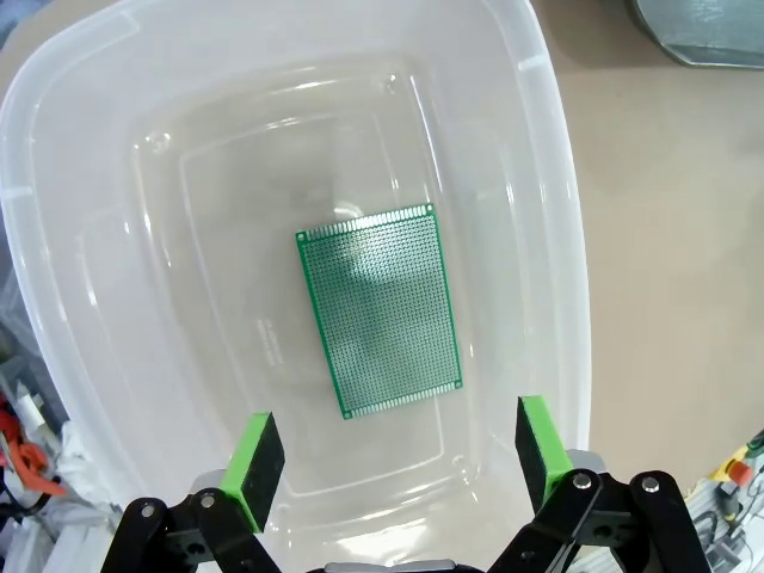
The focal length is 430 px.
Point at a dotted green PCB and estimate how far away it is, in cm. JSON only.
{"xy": [380, 310], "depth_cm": 25.4}
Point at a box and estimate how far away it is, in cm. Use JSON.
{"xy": [561, 239], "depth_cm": 16.1}
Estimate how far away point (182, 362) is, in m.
0.239
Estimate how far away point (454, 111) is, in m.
0.214
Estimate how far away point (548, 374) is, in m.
0.202
